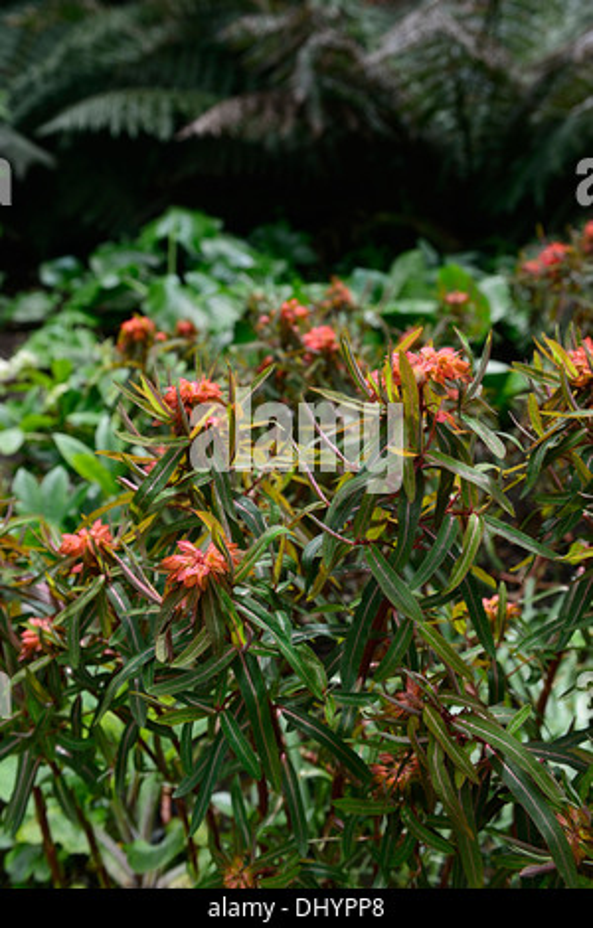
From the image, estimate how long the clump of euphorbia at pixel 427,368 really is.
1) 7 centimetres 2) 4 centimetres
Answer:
1
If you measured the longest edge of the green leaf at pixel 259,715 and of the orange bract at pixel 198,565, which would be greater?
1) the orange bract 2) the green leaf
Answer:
2
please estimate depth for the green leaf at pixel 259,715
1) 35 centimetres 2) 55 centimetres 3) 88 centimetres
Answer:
3
